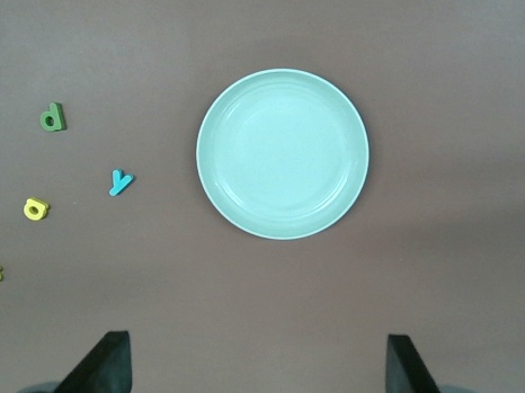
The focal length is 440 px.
To face the blue plate at pixel (282, 150) head-on, the hand should translate 0.1 inches right and 2.3 inches up.
Looking through the camera, the blue plate at pixel (282, 150) is about 20.6 inches away.
